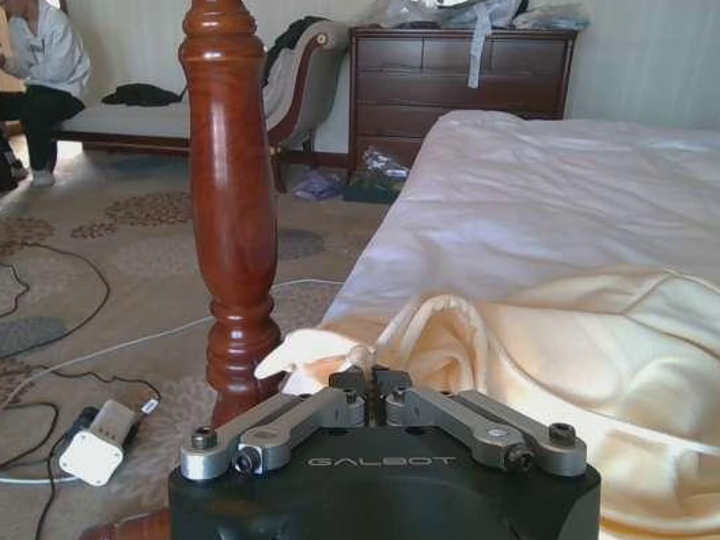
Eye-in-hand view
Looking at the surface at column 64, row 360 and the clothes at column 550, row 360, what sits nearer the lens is the clothes at column 550, row 360.
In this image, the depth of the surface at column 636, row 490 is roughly 240 millimetres.
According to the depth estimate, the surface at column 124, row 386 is 1352 millimetres from the camera.
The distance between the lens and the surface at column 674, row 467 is 246 millimetres.
